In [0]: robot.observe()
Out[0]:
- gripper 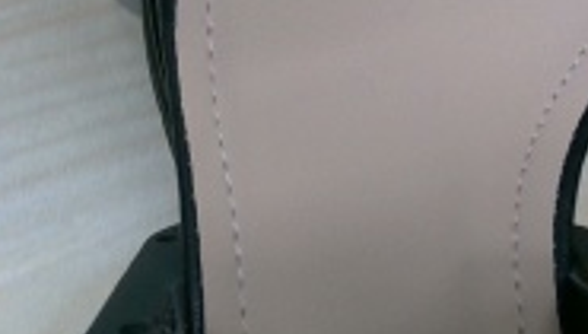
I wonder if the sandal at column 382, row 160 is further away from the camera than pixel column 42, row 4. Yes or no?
No

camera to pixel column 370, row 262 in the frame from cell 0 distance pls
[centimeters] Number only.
8.1

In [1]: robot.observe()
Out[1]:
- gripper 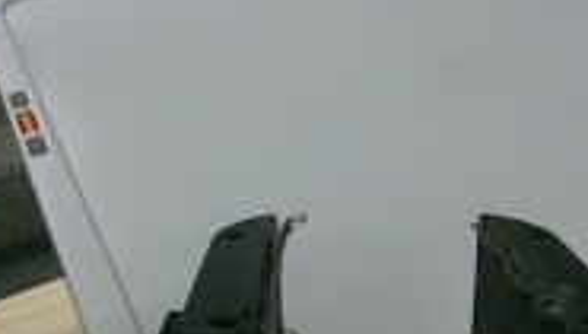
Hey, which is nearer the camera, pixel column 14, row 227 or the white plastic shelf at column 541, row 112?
white plastic shelf at column 541, row 112

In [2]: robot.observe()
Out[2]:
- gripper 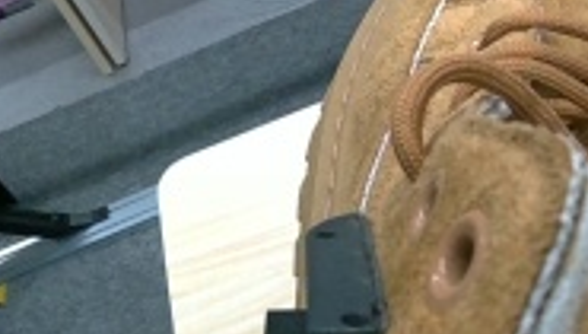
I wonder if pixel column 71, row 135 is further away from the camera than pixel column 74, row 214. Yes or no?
Yes

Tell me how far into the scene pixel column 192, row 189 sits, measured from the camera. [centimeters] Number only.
47.3

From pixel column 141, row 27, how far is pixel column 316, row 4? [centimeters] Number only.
50.2

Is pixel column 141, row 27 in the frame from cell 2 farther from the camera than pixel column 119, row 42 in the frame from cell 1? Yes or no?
Yes

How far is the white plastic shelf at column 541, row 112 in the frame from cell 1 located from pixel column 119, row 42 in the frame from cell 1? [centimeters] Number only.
13.9

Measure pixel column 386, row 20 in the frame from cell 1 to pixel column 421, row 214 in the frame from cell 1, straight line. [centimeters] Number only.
10.4

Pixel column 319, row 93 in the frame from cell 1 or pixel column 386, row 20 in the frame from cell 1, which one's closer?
pixel column 319, row 93 in the frame from cell 1

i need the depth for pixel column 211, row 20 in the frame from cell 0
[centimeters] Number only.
8.4

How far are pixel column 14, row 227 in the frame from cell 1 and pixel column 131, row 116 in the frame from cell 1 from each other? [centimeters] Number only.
133.1

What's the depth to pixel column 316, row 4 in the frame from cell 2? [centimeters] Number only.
170.9

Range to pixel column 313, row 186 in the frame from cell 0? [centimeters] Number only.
8.2

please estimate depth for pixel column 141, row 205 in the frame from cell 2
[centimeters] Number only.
143.4

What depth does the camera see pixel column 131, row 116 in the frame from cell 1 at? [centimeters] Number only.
20.2

